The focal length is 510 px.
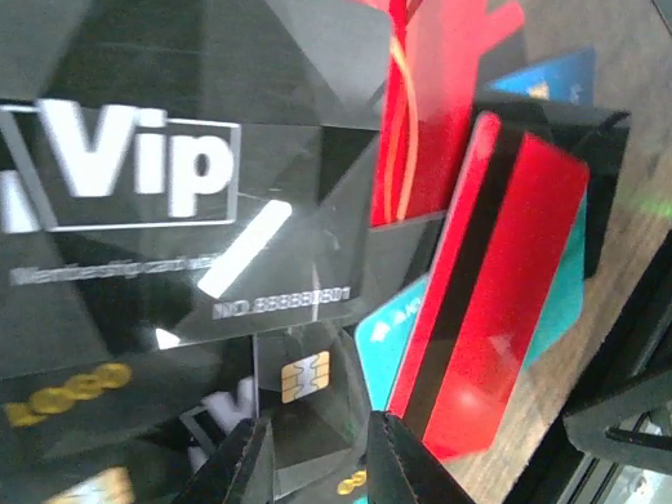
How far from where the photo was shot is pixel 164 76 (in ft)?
0.213

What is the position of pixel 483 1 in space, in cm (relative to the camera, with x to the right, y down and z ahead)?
(3.0, -5.2, 10.6)

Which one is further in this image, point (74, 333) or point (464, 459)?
point (464, 459)

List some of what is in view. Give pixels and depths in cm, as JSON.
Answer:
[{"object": "black VIP card", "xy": [145, 168], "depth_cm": 6.6}, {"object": "red card", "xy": [492, 297], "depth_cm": 13.2}]

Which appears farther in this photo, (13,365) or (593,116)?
(593,116)

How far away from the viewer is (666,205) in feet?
0.669

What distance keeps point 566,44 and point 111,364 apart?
128 mm

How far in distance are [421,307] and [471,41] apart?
0.188 ft

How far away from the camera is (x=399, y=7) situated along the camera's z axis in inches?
3.62

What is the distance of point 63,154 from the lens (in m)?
0.060

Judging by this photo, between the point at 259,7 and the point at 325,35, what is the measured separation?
12 millimetres

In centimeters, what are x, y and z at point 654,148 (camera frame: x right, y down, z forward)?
(11.2, -3.6, 18.1)

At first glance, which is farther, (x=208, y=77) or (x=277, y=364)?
(x=277, y=364)

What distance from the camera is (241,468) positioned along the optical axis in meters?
0.069

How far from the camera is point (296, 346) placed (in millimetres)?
93

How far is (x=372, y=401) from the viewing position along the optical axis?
0.113 metres

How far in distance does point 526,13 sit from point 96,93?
0.098 metres

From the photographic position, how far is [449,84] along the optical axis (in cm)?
10.5
